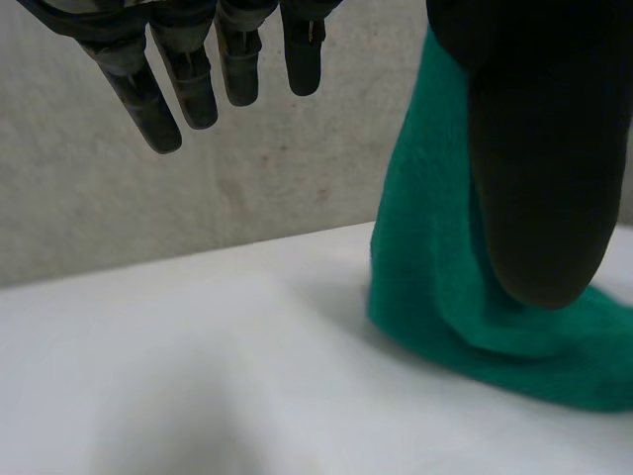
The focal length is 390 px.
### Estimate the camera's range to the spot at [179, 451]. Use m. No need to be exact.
~0.30 meters.

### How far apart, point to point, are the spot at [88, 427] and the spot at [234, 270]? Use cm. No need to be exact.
~32 centimeters.

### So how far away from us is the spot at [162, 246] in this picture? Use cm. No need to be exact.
~67 centimeters.

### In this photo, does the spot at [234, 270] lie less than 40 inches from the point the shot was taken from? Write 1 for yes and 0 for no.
1

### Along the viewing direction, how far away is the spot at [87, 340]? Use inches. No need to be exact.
~18 inches.

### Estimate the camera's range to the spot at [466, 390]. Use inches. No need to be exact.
~13 inches.

